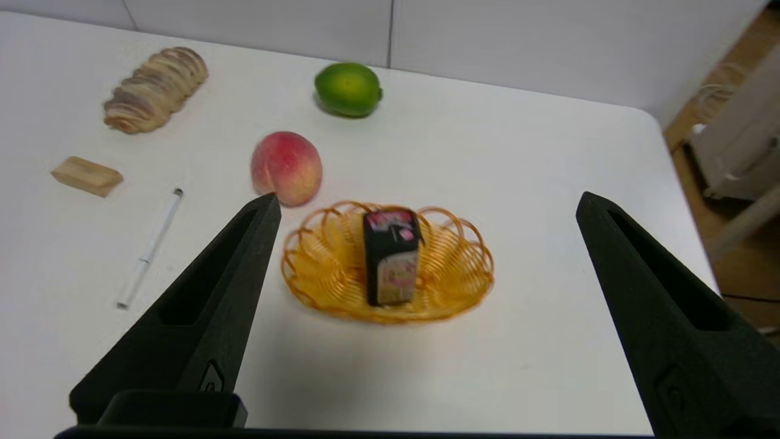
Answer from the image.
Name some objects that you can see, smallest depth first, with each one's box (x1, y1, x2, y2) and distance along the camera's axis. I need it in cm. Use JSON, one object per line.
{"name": "small black box", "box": [363, 209, 421, 306], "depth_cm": 30.0}
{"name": "yellow woven basket", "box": [282, 201, 494, 324], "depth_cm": 36.7}
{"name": "white pen", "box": [116, 188, 183, 310], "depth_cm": 37.8}
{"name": "red peach", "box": [250, 132, 322, 207], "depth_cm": 38.3}
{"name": "wooden block", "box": [51, 156, 124, 198], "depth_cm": 42.3}
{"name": "brown bread roll", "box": [104, 47, 208, 134], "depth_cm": 46.4}
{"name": "green lime", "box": [314, 63, 382, 116], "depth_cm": 47.5}

